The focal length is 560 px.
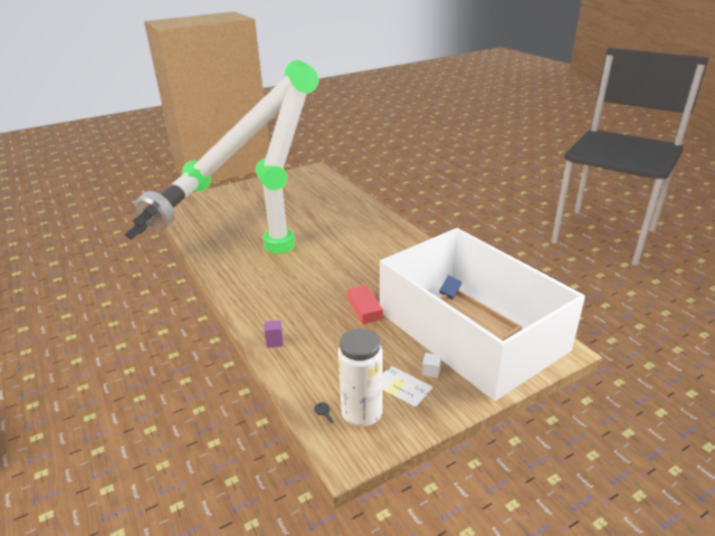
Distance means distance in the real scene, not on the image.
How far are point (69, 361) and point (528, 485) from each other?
1703 mm

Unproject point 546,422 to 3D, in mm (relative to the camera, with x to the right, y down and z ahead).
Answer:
(620, 507, 1833)

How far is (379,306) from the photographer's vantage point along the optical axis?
1085 mm

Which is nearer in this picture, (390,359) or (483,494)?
(390,359)

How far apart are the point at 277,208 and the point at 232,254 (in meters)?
0.161

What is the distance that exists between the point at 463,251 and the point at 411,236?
236mm

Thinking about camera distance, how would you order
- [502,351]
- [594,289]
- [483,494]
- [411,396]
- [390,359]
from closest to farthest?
[502,351]
[411,396]
[390,359]
[483,494]
[594,289]

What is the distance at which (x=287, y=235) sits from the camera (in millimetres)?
1310

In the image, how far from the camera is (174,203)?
4.067 ft

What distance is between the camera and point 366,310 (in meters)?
1.074

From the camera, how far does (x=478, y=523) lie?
1543mm

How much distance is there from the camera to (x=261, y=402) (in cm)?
193.8

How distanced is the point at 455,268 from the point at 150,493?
114.9 cm

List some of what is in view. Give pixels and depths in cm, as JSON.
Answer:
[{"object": "jar", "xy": [361, 376], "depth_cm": 80.5}, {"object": "card", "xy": [404, 386], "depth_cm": 93.6}, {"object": "cube", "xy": [431, 365], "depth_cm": 94.2}, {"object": "block", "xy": [274, 334], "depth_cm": 101.3}]

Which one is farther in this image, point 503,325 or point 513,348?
point 503,325

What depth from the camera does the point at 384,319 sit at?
1.090 m

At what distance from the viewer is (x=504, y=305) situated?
43.31 inches

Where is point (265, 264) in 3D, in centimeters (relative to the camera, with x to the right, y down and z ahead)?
(-20.9, -0.9, 127.2)
